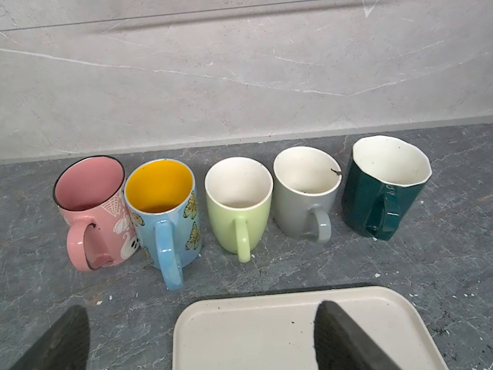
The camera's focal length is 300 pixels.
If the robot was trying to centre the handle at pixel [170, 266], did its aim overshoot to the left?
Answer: no
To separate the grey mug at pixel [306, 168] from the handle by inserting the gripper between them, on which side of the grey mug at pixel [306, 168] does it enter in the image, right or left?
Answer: left
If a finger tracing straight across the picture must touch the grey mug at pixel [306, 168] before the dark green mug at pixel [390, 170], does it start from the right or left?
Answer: left
